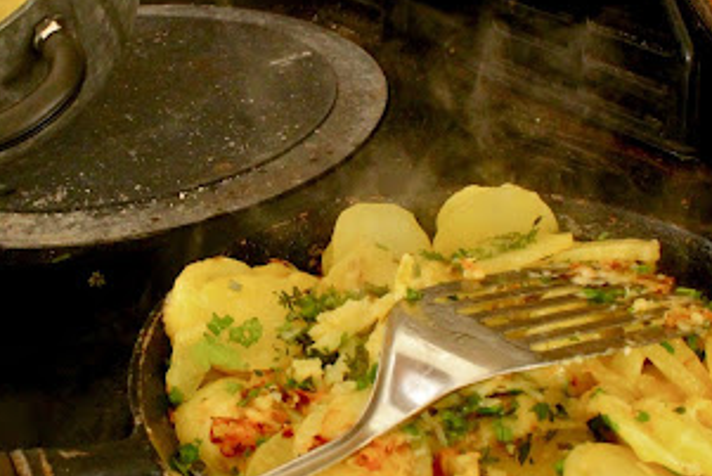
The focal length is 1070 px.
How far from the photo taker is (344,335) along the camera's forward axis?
2.40ft

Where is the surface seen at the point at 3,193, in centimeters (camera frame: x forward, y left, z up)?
(109, 37, 5)

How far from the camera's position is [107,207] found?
41.3 inches

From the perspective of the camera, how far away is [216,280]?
2.47 ft

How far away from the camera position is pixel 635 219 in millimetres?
839

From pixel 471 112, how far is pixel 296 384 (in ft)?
1.90

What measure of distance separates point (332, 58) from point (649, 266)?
0.63 m

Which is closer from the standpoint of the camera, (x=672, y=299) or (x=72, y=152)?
(x=672, y=299)

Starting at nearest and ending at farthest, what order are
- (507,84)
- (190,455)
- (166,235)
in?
(190,455) < (166,235) < (507,84)

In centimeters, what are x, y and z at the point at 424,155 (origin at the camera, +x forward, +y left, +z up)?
(115, -7, 9)

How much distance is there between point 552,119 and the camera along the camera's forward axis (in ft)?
3.93

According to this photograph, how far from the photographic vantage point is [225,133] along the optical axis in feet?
3.80

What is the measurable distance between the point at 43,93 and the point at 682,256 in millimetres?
526

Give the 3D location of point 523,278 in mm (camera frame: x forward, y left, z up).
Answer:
(745, -112, -27)

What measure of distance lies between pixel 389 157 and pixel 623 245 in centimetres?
39

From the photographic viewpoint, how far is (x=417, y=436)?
0.67 m

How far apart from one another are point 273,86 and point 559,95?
0.32m

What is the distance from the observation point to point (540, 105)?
4.01ft

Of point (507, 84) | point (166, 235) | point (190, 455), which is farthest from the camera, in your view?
point (507, 84)

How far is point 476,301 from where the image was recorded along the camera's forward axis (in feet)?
2.32

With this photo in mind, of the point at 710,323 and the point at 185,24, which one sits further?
the point at 185,24

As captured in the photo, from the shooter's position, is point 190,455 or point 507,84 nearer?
point 190,455

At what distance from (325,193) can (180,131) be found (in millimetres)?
197
